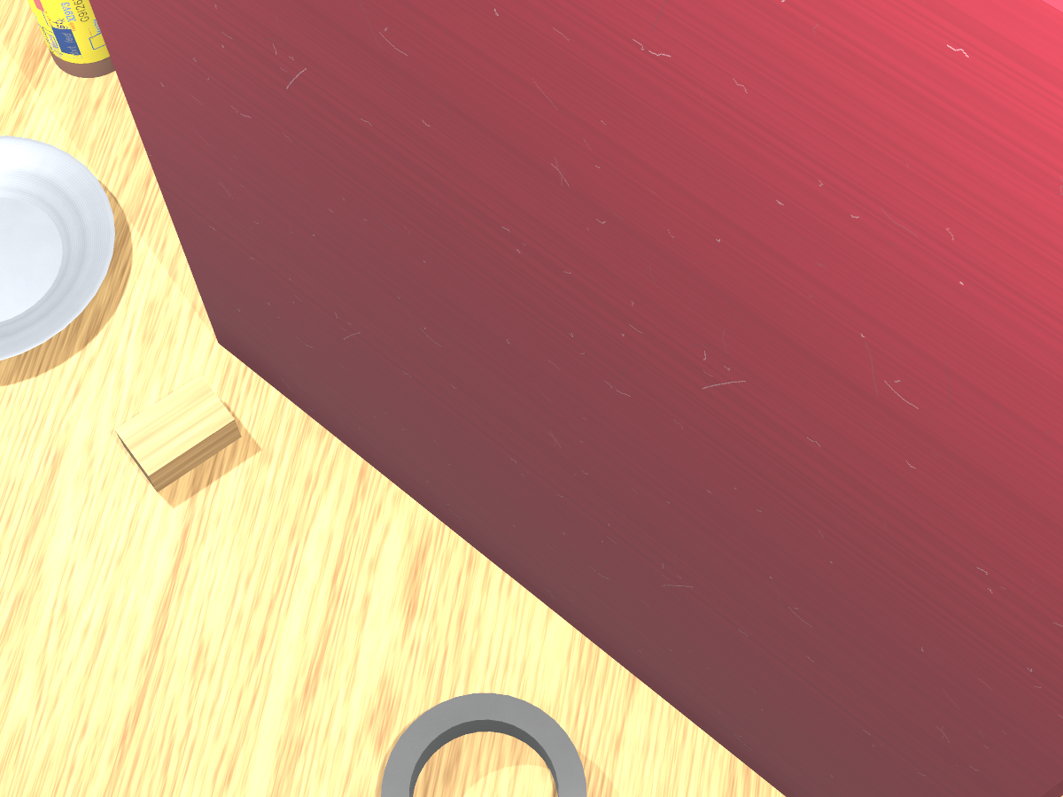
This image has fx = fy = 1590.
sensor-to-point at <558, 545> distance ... 30.7 inches
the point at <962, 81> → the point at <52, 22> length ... 30.4 inches
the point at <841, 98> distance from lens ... 14.8 inches
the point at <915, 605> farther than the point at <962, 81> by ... 8.2 inches
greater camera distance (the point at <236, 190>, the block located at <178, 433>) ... the block located at <178, 433>
